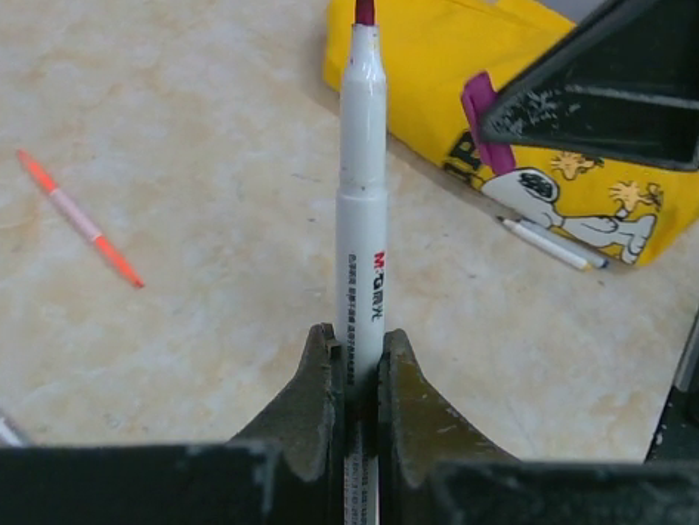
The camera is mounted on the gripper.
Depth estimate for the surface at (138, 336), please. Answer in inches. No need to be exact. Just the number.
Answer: 15
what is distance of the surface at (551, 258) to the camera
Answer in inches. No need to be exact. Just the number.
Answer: 19
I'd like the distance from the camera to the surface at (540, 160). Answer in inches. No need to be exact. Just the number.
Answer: 18
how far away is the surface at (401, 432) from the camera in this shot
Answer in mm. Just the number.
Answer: 83
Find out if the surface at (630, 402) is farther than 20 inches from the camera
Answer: No
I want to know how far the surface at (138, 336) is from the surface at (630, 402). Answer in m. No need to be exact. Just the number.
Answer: 0.36
